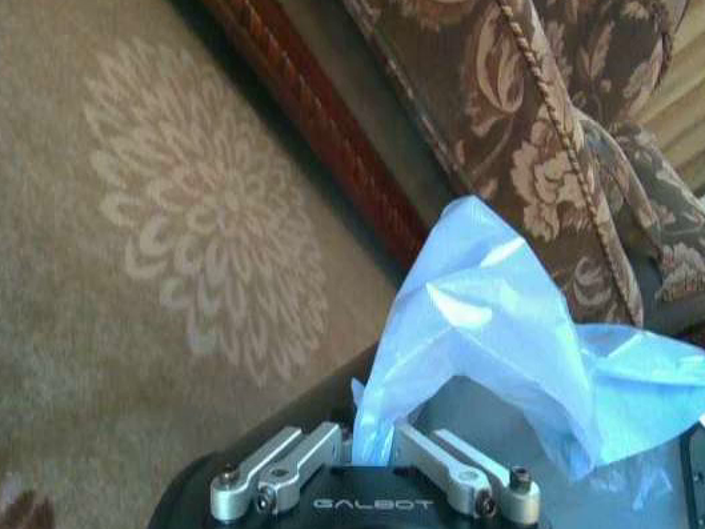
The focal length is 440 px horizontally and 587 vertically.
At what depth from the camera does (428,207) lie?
882 millimetres

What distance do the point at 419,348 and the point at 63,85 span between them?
0.50 meters

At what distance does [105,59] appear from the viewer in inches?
21.56

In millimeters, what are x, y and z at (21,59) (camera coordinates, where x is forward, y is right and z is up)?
(450, -352, 164)

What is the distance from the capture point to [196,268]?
544mm

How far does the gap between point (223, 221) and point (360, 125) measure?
297 mm

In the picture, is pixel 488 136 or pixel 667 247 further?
pixel 667 247

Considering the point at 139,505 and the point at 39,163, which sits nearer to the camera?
the point at 139,505

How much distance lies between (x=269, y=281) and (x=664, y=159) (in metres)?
1.41

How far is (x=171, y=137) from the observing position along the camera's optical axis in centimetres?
59.0

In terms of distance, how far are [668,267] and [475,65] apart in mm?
816

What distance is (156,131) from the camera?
0.57 metres

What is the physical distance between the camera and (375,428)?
6.55 inches

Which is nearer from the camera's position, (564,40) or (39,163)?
(39,163)

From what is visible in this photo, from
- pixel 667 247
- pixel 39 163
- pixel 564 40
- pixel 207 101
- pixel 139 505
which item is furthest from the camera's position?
pixel 564 40

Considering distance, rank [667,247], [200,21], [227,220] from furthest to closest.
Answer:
[667,247] > [200,21] > [227,220]

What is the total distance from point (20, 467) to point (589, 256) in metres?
0.94

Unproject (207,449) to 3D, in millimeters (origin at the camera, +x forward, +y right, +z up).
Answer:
(465, -159, -152)

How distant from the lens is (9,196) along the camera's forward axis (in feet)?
1.27

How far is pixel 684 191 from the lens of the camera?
51.84 inches

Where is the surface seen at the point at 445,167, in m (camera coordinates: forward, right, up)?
(0.755, 0.160, 0.126)

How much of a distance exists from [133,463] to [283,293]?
321 mm

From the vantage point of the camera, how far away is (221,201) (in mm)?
632
